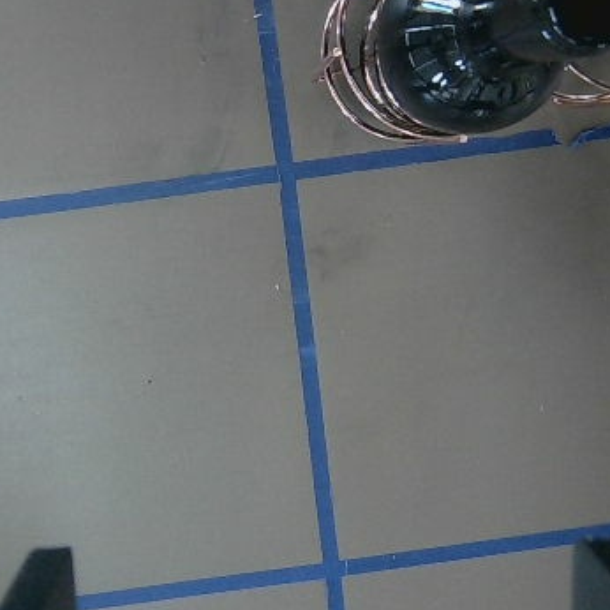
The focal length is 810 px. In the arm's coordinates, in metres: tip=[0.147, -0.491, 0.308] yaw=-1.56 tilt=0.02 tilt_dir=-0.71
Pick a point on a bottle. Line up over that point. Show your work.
Bottle: pixel (475, 30)
Spot straight below the gripper: (272, 320)
Gap right in the picture ≈ 0.063 m
Gap up in the picture ≈ 0.124 m
Picture right, in the arm's axes = (cos(yaw), sin(yaw)) = (cos(-1.56), sin(-1.56)) = (0.011, -1.000)
Picture up, in the arm's axes = (-sin(yaw), cos(yaw)) = (1.000, 0.011)
Move = gap right × picture right + gap up × picture up = 0.063 × (0.011, -1.000) + 0.124 × (1.000, 0.011) = (0.125, -0.062) m
Target = tip + move = (0.147, -0.491) + (0.125, -0.062) = (0.272, -0.553) m
Length of the move = √(0.125² + (-0.062)²) = 0.140 m
Lined up before moving (within 0.02 m)? 0.140 ≥ 0.02, so no
